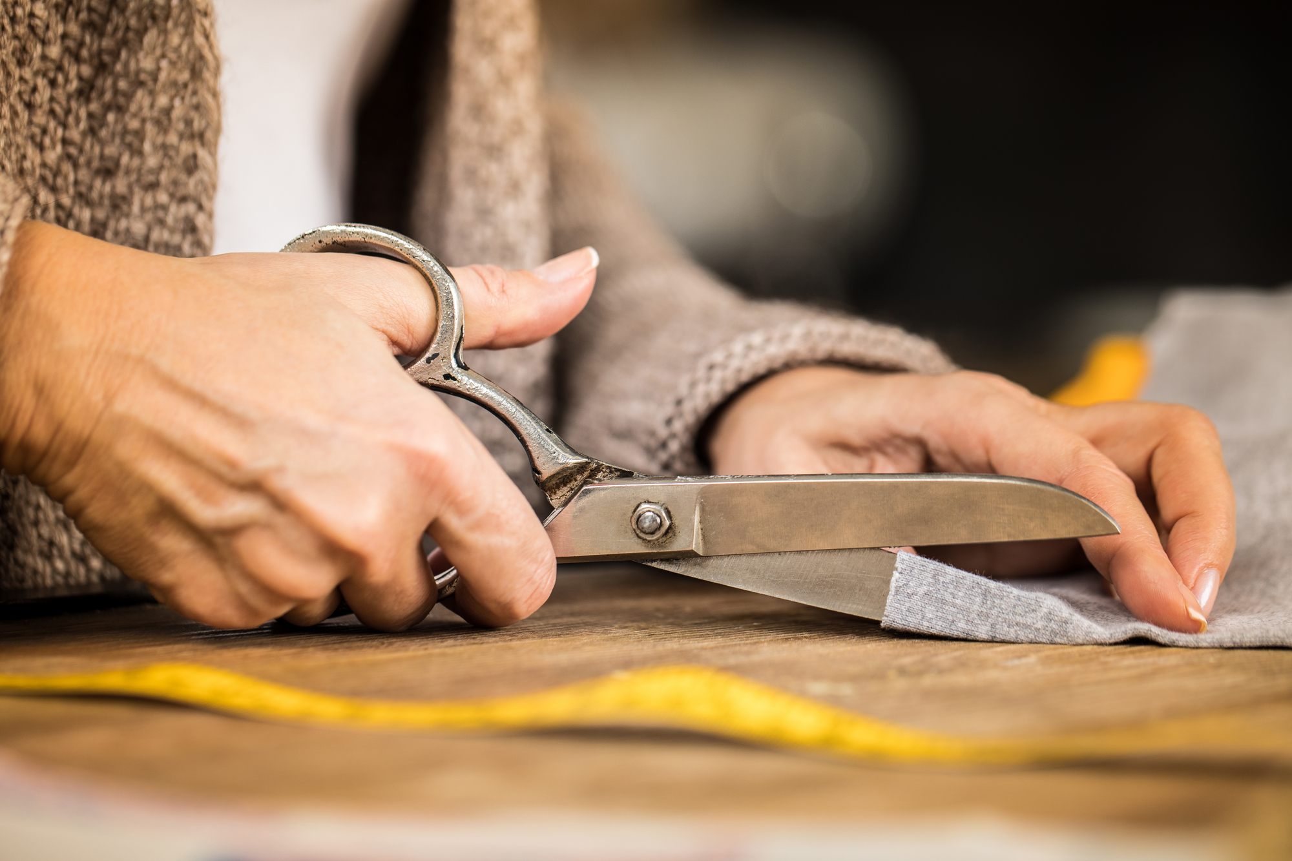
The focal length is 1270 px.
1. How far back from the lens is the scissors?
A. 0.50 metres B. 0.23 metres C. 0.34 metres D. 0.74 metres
C. 0.34 metres
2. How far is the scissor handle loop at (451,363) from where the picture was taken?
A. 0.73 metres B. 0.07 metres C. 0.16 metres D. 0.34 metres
D. 0.34 metres
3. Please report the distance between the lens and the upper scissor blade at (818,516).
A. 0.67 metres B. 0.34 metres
B. 0.34 metres
